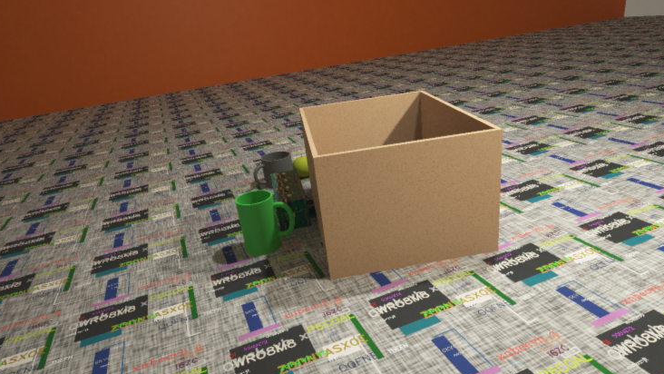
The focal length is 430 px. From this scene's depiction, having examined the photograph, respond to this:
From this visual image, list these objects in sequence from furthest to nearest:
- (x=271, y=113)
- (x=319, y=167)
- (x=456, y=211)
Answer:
(x=271, y=113) → (x=456, y=211) → (x=319, y=167)

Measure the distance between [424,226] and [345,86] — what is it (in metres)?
2.013

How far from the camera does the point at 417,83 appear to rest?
2.413m

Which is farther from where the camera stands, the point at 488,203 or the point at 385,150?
the point at 488,203

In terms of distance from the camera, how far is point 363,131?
105.9 centimetres

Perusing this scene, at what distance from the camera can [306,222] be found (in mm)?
935

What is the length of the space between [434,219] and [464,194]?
6.4cm

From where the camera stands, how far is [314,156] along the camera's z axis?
0.663 metres

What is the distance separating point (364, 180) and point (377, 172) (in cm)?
2.5

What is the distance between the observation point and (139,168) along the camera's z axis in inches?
59.67

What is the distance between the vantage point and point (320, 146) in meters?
1.060

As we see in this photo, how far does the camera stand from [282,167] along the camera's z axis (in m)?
1.155

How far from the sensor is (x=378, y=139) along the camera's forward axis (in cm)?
107.1

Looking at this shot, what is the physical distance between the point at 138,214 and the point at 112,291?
14.39 inches

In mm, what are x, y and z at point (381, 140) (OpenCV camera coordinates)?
(123, -115, 1073)

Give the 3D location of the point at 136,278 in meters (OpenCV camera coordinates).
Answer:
(-0.370, 0.173, 0.823)

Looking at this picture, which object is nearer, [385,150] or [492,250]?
[385,150]
